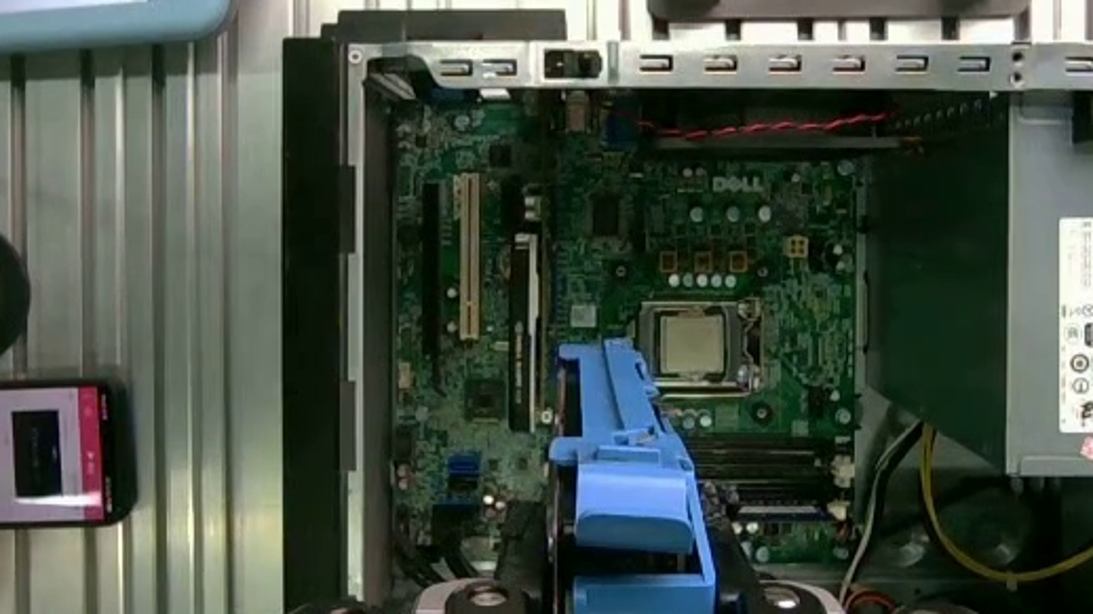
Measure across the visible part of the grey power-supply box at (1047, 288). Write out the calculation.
Real size ≈ 13.5 cm
Edges: (1047, 102), (1047, 475)
Size in the image = 475 - 102 = 373 px
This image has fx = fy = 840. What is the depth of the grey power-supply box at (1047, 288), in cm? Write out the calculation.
Depth = focal length * real size / size in the image = 840 * 13.5 / 373 = 30.4 cm
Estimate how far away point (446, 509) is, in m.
0.432
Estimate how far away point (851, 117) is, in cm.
29.7
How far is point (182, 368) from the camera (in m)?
0.458
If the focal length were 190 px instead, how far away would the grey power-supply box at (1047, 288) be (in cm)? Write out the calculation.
Depth = focal length * real size / size in the image = 190 * 13.5 / 373 = 6.9 cm
